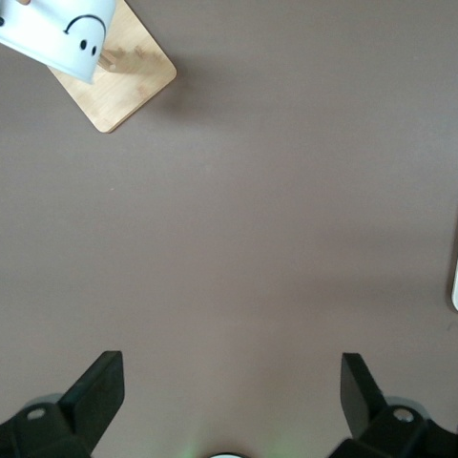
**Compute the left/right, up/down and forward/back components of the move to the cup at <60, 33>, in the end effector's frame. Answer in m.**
0.167 metres to the left, 0.227 metres up, 0.189 metres forward

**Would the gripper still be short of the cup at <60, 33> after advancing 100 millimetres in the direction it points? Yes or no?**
yes

